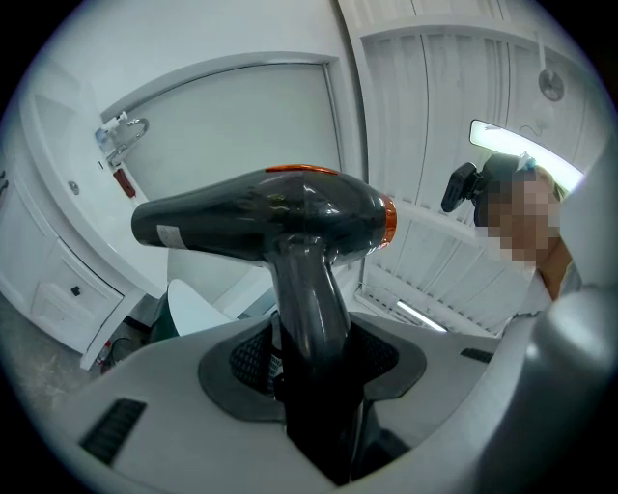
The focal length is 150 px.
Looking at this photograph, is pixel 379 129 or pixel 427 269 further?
pixel 427 269

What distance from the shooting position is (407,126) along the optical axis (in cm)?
112.3

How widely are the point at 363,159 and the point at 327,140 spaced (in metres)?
0.544

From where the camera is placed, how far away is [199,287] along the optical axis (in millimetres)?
1112

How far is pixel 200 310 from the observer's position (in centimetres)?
87.7

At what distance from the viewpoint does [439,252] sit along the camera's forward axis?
1.789 metres

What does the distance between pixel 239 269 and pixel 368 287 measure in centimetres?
367.4

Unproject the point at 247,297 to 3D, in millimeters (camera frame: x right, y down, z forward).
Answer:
(-624, 535, 1355)

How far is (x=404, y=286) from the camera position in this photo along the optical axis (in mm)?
2829

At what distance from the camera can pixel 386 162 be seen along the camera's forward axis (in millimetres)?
1594

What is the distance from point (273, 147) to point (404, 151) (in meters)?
1.436

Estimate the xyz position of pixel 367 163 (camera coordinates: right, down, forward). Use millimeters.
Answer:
(769, -1086, 1729)

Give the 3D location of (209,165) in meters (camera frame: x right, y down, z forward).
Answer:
(-0.690, -0.544, 0.811)

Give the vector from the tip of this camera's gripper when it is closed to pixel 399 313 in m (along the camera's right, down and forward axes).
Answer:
(2.589, 1.941, 3.516)

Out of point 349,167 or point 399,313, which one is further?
point 399,313

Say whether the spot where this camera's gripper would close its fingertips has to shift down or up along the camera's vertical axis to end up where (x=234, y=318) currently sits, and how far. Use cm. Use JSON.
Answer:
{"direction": "down", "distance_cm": 72.3}

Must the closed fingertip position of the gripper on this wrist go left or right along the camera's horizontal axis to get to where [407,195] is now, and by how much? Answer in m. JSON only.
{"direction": "right", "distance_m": 1.291}

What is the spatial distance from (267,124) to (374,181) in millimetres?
1438

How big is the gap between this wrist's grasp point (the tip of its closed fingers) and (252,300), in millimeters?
1535

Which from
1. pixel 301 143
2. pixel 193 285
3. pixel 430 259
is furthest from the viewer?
pixel 430 259

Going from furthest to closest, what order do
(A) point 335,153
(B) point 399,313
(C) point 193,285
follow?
(B) point 399,313, (A) point 335,153, (C) point 193,285

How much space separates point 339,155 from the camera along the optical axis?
1635mm

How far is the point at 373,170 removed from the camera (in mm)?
1651

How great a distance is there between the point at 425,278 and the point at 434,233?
106.4 cm

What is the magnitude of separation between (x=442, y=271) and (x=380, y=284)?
1.694 metres

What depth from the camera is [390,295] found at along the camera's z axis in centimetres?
344.4

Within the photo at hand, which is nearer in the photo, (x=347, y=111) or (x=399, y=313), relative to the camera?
(x=347, y=111)
